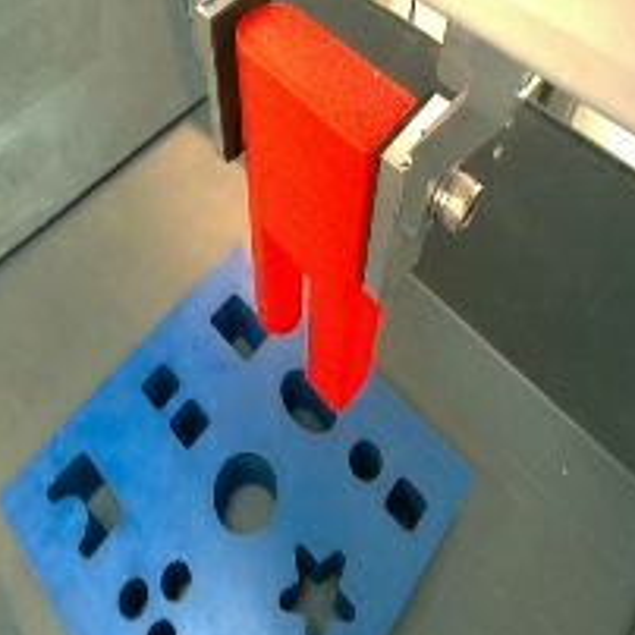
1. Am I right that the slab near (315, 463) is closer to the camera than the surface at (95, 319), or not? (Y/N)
Y
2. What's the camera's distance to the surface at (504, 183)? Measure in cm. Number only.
36.9
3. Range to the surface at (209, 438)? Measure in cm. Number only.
33.9
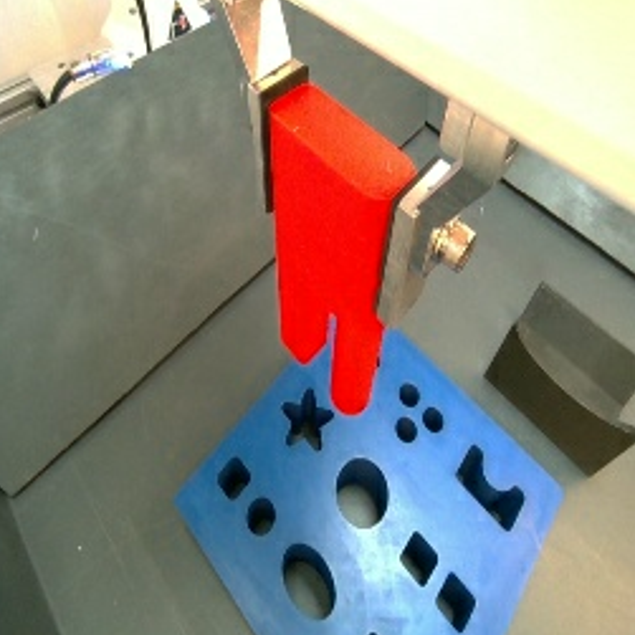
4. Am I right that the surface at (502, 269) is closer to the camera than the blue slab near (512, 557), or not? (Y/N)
N
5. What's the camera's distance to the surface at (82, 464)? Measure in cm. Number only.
37.0
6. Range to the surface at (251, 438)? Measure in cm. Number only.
33.8
